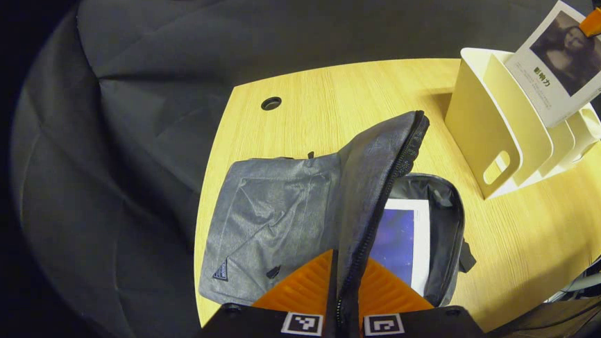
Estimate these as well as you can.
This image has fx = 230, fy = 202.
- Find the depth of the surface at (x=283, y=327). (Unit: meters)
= 0.061
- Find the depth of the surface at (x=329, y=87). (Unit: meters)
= 0.542
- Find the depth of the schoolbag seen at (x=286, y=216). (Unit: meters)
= 0.335
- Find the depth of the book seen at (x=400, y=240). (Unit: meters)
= 0.268
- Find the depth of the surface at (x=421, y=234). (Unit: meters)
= 0.263
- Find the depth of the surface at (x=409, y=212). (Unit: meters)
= 0.287
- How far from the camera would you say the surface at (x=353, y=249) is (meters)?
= 0.110
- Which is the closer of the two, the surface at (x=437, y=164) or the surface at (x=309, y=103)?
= surface at (x=437, y=164)
